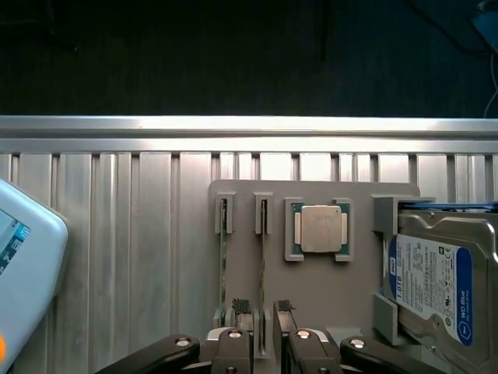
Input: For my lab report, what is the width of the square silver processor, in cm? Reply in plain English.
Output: The breadth of the square silver processor is about 3.7 centimeters.
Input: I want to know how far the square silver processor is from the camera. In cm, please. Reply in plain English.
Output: Along the camera's viewing axis, the square silver processor is 28.3 centimeters out.
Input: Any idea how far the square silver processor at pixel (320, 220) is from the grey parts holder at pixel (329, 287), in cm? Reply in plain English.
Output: distance from the square silver processor at pixel (320, 220) to the grey parts holder at pixel (329, 287) is roughly 6.8 centimeters
